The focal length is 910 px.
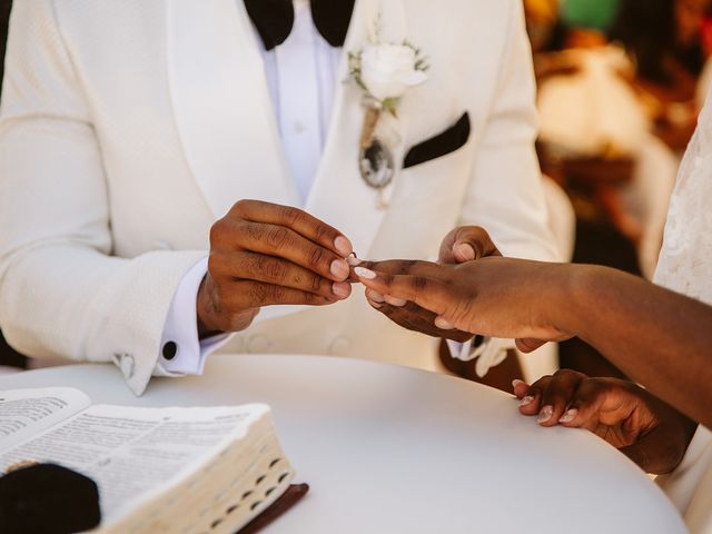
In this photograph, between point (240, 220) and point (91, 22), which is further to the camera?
point (91, 22)

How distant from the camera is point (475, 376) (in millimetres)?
1856

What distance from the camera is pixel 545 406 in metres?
1.06

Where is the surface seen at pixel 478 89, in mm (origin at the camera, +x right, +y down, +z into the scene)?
(207, -299, 1529)

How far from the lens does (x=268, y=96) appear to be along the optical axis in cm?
137

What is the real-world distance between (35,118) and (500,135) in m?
0.78

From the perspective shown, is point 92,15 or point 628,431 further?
point 92,15

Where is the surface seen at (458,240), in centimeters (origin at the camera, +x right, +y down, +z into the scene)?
(12, -3, 110)

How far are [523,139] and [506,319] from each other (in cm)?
75

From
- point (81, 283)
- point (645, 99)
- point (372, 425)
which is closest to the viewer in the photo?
point (372, 425)

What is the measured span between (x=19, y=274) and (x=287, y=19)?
1.81ft

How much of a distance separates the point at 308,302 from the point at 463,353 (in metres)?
0.35

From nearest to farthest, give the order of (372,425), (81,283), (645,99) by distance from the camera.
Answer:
(372,425) → (81,283) → (645,99)

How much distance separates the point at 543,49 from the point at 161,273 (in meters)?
4.10

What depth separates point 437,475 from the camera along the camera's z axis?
927mm

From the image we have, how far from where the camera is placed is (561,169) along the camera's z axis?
13.9ft

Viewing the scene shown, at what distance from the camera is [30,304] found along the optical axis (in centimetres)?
132

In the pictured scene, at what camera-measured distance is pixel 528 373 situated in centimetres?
179

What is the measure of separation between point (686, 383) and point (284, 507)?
0.39 metres

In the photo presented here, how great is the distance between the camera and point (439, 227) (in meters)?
1.57

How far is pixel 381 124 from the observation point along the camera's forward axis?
145cm

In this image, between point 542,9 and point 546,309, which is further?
point 542,9

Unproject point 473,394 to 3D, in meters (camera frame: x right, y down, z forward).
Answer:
(0.15, 0.16, 1.13)
